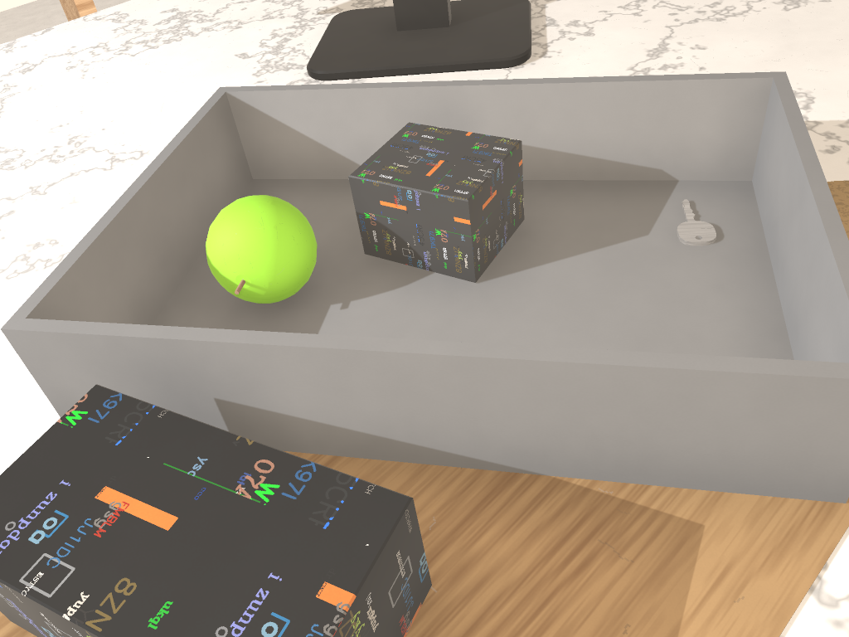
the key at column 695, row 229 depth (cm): 45.3
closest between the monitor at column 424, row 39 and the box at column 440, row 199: box
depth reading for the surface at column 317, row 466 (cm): 27.6
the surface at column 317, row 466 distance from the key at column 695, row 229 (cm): 29.5
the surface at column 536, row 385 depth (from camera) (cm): 29.8
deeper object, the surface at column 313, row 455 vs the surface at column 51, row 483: surface at column 313, row 455
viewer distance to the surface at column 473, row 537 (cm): 31.7
